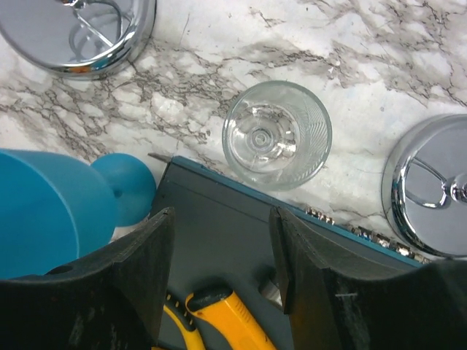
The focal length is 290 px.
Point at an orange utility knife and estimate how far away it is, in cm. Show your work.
Position in the image: (217, 305)
Edge pixels: (222, 334), (245, 307)
Size in pixels = √((245 - 222)² + (334 - 307)²) = 35 px
Physical size ≈ 2.9 cm
Distance from the camera = focal length · physical size / size in pixels = 290 · 2.9 / 35 = 24.0 cm
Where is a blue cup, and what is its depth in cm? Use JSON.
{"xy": [67, 191], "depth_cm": 12.8}
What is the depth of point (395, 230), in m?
0.299
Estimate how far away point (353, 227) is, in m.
0.291
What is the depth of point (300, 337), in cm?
9.1
